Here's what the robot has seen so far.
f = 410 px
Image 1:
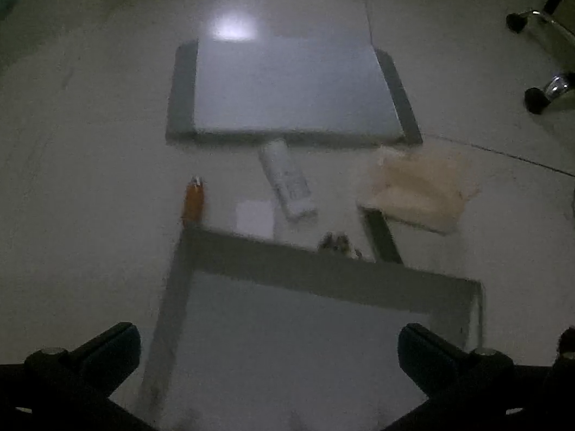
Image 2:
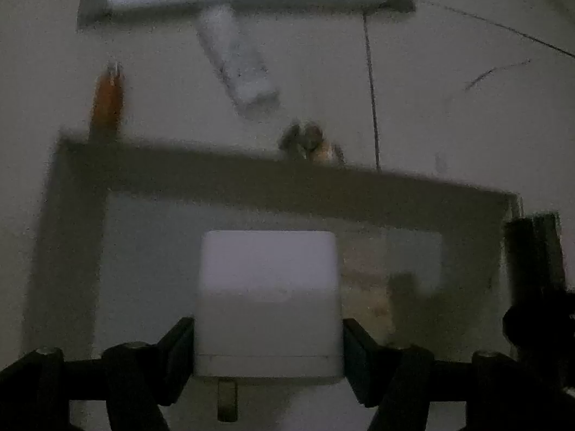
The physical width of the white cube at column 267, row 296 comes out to 4.8 centimeters.
